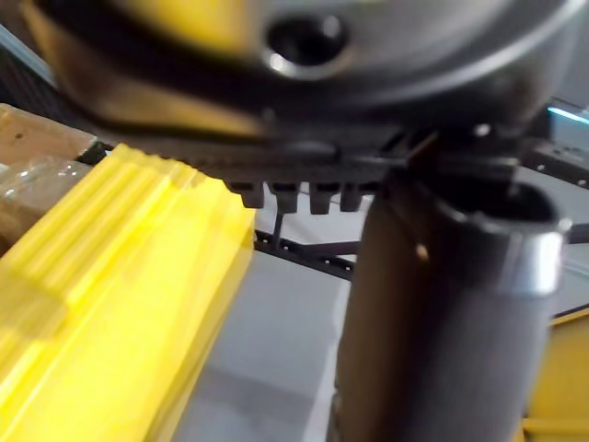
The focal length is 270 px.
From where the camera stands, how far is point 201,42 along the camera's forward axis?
0.136 ft

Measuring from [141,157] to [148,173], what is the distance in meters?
0.016

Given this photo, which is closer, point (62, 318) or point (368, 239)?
point (368, 239)

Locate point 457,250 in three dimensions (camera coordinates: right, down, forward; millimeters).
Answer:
(25, 2, 46)

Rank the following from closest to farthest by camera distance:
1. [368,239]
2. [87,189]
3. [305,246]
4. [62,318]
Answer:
[368,239] → [62,318] → [87,189] → [305,246]

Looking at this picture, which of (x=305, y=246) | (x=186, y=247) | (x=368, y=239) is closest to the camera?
(x=368, y=239)

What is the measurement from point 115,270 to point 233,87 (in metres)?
0.156

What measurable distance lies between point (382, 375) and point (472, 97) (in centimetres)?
5.7

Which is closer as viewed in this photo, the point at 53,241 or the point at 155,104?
the point at 155,104

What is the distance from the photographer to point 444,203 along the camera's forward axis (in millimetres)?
48

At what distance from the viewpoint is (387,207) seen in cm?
6.1

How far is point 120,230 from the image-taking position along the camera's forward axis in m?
0.164

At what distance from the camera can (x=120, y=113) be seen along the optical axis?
0.049 metres

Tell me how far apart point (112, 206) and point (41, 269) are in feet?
0.160

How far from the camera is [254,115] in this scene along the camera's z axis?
48mm

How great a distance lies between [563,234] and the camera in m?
0.043

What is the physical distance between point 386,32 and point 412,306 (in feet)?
0.151

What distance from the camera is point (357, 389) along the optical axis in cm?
6.9

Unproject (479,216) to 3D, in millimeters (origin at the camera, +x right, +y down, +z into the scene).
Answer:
(28, -3, 44)

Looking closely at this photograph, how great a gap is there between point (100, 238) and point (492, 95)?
0.190m

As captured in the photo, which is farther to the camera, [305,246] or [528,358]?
[305,246]

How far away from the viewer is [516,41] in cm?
4.2

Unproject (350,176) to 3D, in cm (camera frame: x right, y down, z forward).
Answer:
(1.1, -1.5, 6.6)
